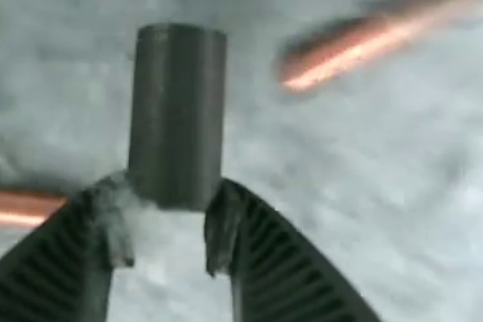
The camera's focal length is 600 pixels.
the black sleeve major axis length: 34 millimetres
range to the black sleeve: 112 millimetres
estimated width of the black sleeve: 17 millimetres
